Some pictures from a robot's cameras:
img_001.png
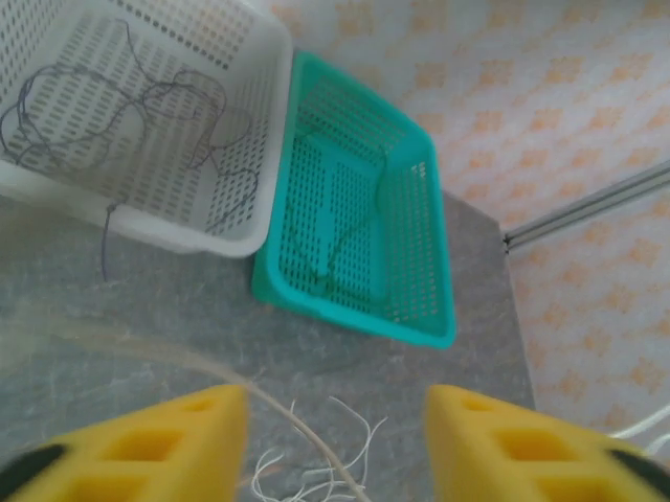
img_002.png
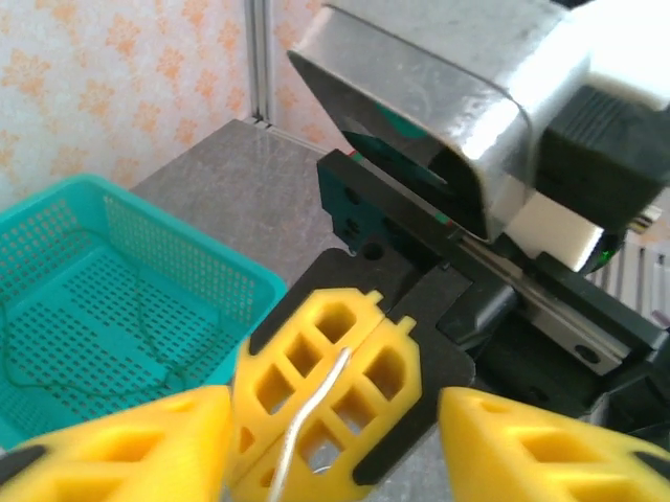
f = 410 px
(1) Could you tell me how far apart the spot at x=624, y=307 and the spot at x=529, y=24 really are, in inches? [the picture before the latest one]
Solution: about 21.3 in
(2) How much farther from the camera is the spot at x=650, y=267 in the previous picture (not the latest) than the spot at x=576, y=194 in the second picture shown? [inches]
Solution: 26.7 in
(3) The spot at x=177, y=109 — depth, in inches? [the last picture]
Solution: about 27.8 in
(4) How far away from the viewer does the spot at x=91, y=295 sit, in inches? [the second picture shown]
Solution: about 21.1 in
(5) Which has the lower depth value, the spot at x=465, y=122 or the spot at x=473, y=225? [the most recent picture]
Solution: the spot at x=465, y=122
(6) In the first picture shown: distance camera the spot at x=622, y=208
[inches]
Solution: about 31.9 in
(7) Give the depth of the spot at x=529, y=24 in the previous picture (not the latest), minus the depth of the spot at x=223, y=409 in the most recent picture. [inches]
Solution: 17.5 in
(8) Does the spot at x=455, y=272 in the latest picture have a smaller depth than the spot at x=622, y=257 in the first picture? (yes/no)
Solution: yes
